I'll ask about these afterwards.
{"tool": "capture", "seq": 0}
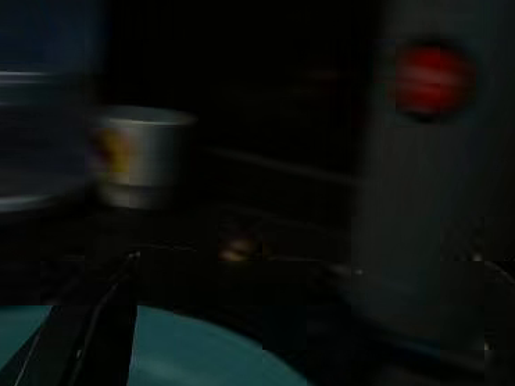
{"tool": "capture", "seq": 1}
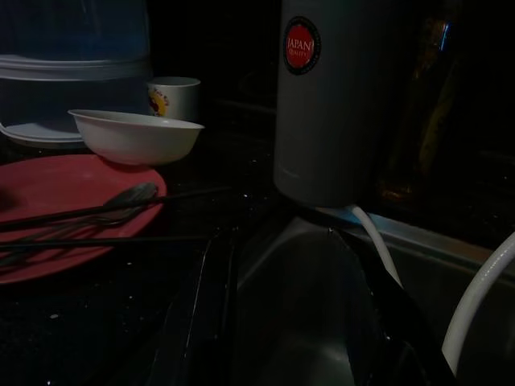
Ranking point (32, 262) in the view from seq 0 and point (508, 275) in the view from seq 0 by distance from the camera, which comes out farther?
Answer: Of point (32, 262) in the view from seq 0 and point (508, 275) in the view from seq 0, the more distant from the viewpoint is point (32, 262) in the view from seq 0.
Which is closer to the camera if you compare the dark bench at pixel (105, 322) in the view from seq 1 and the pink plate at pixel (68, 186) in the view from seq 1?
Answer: Of the dark bench at pixel (105, 322) in the view from seq 1 and the pink plate at pixel (68, 186) in the view from seq 1, the shallower in depth is the dark bench.
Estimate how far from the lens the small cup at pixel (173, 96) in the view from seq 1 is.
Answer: The z-distance from the camera to the small cup at pixel (173, 96) in the view from seq 1 is 0.484 meters.
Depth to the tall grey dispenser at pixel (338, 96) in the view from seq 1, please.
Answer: Looking through the camera, the tall grey dispenser at pixel (338, 96) in the view from seq 1 is about 0.291 meters away.
